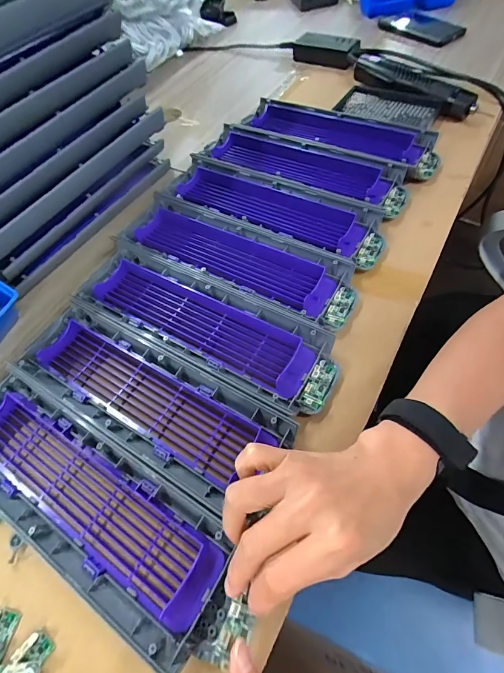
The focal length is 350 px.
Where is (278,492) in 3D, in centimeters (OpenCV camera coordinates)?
(1.5, 9.1, 20.4)

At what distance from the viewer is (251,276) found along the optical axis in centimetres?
37.9

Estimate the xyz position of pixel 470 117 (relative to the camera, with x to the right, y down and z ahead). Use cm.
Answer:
(32.3, -32.3, 51.6)

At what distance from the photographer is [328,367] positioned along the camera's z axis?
0.315 m

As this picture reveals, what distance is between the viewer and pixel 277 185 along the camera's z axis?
17.12 inches

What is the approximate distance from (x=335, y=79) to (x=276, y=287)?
22.47 inches

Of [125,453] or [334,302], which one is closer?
[125,453]

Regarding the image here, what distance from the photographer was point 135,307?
0.375m

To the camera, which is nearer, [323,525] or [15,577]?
[323,525]

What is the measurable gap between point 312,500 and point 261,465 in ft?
0.127

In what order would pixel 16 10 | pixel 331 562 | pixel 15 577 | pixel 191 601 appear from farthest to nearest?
pixel 16 10 → pixel 15 577 → pixel 191 601 → pixel 331 562

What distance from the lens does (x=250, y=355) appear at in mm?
330

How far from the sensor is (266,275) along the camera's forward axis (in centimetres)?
37.6

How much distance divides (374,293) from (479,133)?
0.338 meters

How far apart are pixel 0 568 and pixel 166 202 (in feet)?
1.314

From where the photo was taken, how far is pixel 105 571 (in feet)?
0.803

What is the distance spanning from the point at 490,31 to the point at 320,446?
0.933 metres

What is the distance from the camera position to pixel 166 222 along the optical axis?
0.427m

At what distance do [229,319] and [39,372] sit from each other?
0.188 meters

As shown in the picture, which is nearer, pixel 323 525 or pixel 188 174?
pixel 323 525

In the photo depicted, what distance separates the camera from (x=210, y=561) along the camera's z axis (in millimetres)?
244

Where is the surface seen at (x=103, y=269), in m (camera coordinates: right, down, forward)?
(-0.173, -0.078, 0.409)

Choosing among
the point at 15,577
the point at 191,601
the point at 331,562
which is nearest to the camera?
the point at 331,562
